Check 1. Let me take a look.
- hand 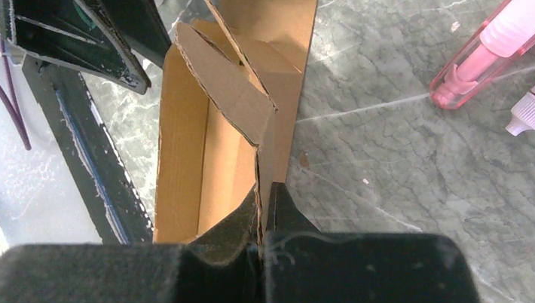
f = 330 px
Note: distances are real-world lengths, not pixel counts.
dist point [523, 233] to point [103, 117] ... 42 cm
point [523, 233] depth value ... 17 cm
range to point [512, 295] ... 18 cm
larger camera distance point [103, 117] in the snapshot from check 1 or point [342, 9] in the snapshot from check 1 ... Point [103, 117] in the snapshot from check 1
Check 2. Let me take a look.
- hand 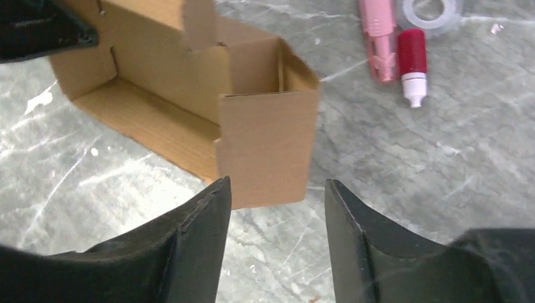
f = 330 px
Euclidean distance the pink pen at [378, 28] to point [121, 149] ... 25 cm
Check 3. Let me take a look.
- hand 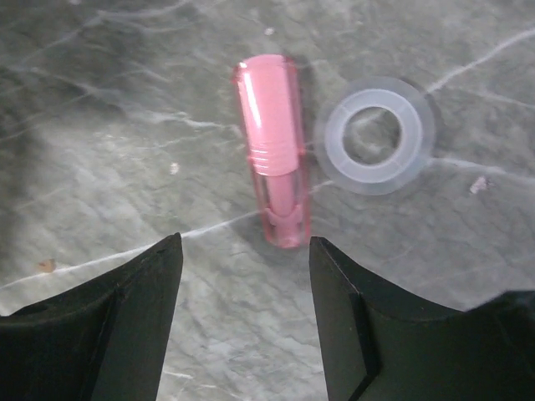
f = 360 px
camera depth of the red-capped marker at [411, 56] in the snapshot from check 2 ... 24 cm
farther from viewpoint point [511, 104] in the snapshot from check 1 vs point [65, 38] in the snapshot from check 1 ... Point [65, 38] in the snapshot from check 1
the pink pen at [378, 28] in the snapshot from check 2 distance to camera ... 25 cm
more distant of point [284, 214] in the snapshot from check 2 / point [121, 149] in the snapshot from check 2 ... Point [121, 149] in the snapshot from check 2
